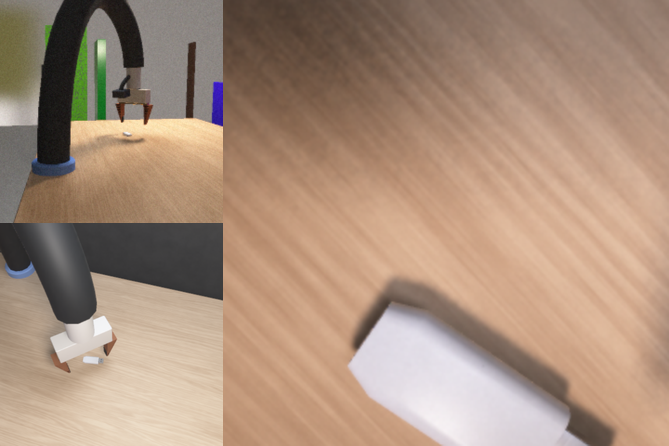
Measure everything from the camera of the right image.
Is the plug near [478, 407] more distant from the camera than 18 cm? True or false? False.
